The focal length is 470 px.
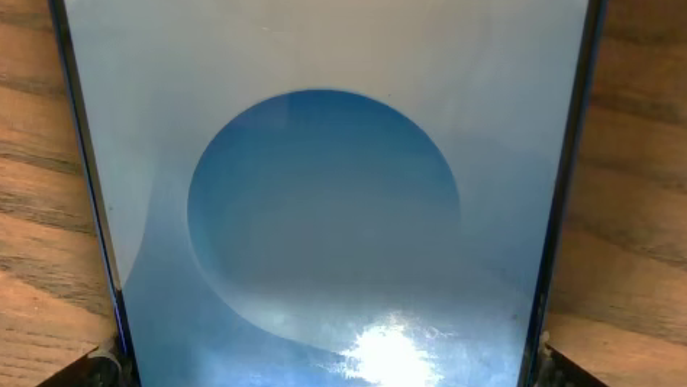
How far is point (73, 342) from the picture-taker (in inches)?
3.69

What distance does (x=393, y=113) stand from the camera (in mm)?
73

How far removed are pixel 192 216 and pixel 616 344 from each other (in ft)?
0.281

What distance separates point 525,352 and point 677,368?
0.035 metres

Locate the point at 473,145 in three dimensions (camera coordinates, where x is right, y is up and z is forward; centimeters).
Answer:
(2.0, 0.8, 7.5)

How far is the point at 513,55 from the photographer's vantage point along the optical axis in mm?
71

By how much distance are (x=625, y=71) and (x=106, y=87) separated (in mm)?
81

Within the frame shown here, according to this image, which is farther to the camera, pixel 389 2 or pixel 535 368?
pixel 535 368

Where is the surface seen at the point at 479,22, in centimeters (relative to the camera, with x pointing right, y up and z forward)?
(1.9, 2.5, 6.9)

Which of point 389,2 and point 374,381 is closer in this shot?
point 389,2

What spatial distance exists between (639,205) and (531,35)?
0.038m

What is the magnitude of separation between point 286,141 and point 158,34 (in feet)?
0.080

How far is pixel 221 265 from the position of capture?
82 mm

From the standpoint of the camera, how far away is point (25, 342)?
94 mm

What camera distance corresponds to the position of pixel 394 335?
0.086 metres

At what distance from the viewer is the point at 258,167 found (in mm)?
76

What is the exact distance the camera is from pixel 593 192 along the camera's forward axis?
8.2 centimetres

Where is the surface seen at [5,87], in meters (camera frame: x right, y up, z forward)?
(-0.055, 0.017, 0.076)

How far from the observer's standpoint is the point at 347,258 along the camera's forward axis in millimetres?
81
